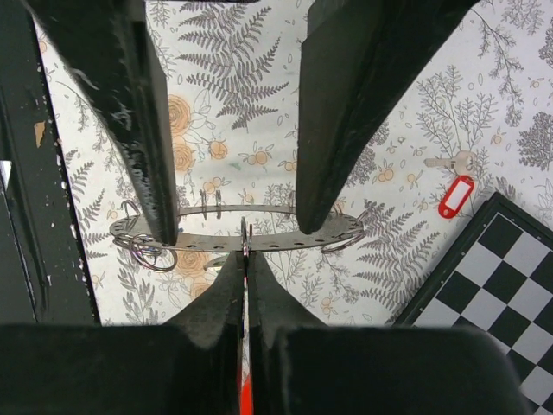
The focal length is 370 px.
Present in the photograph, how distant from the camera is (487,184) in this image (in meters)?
0.408

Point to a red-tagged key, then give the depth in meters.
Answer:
(456, 196), 0.405 meters

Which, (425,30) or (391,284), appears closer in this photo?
(425,30)

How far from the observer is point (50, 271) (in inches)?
14.70

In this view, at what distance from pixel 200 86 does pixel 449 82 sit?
250mm

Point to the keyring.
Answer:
(272, 243)

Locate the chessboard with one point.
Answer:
[518, 294]

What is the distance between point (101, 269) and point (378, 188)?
30.2 centimetres

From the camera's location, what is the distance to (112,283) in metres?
0.383

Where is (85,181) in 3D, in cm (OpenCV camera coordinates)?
(-19.5, -2.7, 36.5)

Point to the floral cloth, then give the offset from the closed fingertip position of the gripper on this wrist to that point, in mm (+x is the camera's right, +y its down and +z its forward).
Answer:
(416, 130), offset (154, -99, 243)

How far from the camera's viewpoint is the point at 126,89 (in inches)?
3.03

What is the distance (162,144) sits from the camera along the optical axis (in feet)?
0.303

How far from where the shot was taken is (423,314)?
15.80 inches

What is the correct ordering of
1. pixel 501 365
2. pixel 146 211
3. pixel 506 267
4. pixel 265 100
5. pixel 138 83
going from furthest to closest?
pixel 506 267 > pixel 265 100 > pixel 146 211 > pixel 138 83 > pixel 501 365

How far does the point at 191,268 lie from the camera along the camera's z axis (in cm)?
39.0

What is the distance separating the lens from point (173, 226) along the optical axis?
4.44 inches

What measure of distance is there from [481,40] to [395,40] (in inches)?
14.85

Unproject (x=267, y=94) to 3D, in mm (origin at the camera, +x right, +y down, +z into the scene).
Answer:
(-10, -111, 371)

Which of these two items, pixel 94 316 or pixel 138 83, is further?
pixel 94 316

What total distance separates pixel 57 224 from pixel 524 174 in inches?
19.32
